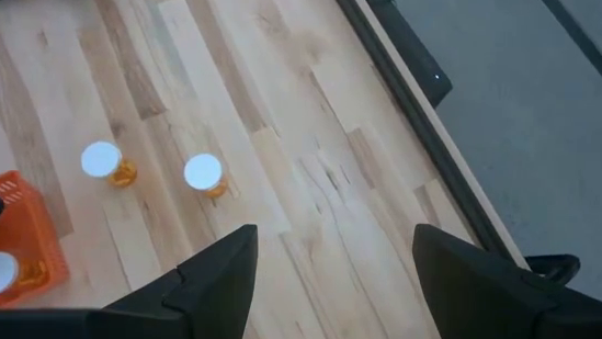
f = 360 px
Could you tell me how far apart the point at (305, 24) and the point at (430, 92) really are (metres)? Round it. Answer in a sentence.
The point at (305, 24) and the point at (430, 92) are 0.55 m apart.

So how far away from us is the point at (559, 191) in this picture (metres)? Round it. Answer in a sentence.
The photo places the point at (559, 191) at a depth of 1.41 m.

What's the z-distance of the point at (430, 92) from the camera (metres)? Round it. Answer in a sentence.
The distance between the lens and the point at (430, 92) is 0.99 m.

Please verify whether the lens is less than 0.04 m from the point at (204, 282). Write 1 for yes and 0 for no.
0

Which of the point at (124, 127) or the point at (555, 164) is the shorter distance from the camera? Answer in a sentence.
Of the point at (124, 127) and the point at (555, 164), the one in front from the camera's view is the point at (124, 127).

